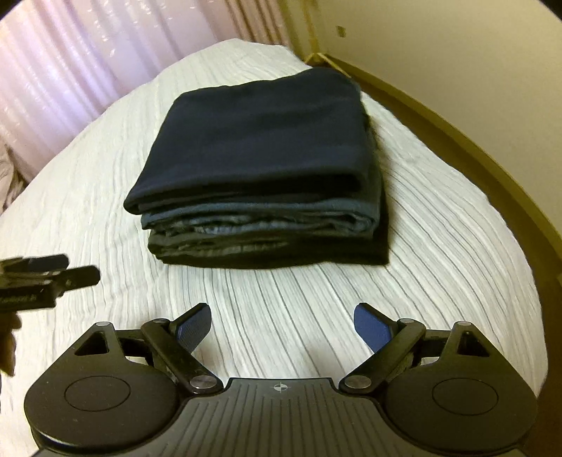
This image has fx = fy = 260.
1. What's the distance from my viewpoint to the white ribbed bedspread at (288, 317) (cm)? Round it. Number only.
29
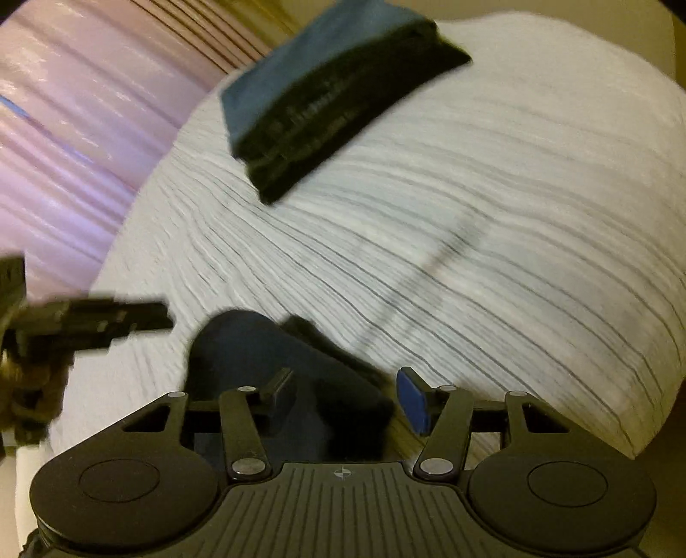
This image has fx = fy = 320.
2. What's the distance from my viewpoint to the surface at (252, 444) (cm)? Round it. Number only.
7
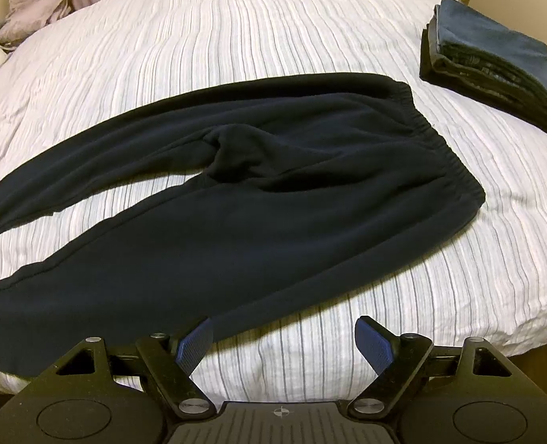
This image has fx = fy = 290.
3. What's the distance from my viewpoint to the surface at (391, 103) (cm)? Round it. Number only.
35
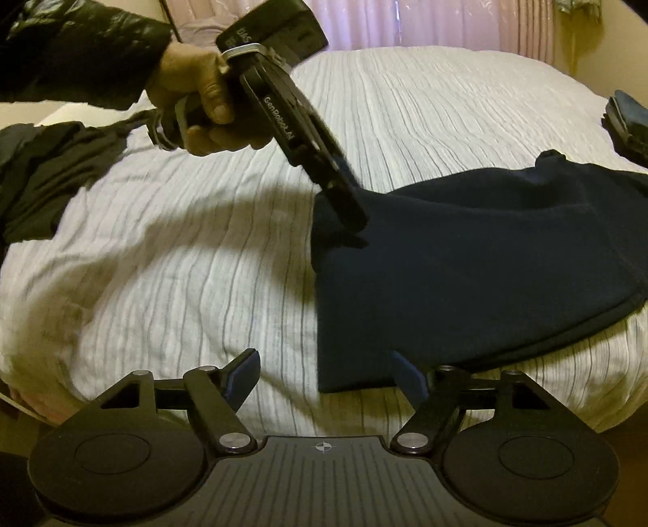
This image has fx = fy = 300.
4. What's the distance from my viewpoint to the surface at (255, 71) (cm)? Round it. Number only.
15
